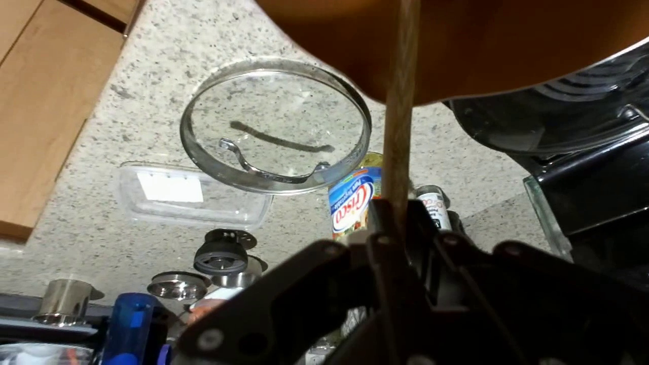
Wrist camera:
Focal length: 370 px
Query: the depth at pixel (x=207, y=283) (cm)?
Result: 89.5 cm
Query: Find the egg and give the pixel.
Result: I can't answer that: there isn't an egg in the photo.
Query: Point to the Crisco bottle, then give the depth in cm.
Result: (x=350, y=205), 49.1 cm
